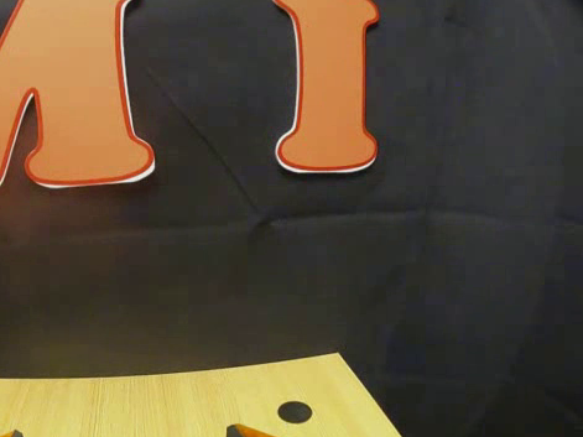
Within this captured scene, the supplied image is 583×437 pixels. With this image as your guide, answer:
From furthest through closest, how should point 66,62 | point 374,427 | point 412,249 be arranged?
point 412,249
point 374,427
point 66,62

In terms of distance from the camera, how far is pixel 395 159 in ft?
2.01

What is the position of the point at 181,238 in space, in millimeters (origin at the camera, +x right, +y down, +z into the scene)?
(-148, 30, 524)

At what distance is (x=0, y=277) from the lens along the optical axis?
0.44 m

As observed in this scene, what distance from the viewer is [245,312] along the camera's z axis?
0.61m

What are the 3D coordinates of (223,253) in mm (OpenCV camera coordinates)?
(-96, 55, 557)

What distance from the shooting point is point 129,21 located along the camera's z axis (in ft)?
1.31

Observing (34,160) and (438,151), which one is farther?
(438,151)

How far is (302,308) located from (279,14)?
496 mm

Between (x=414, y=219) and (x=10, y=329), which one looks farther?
(x=414, y=219)

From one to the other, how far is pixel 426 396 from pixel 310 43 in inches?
31.45

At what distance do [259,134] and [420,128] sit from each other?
10.98 inches

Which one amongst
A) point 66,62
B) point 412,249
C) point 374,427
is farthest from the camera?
point 412,249

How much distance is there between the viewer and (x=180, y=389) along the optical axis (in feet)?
1.89

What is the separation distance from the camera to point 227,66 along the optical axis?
1.531 feet

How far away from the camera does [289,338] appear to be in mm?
670

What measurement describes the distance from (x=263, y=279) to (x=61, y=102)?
1.298ft

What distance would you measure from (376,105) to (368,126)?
0.129ft

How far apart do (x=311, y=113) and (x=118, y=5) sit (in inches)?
11.23

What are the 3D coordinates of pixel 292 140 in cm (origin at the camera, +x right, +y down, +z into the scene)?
(0.7, -11.6, 53.5)

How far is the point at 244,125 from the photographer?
0.50 metres

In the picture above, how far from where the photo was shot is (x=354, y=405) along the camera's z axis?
59.3 cm
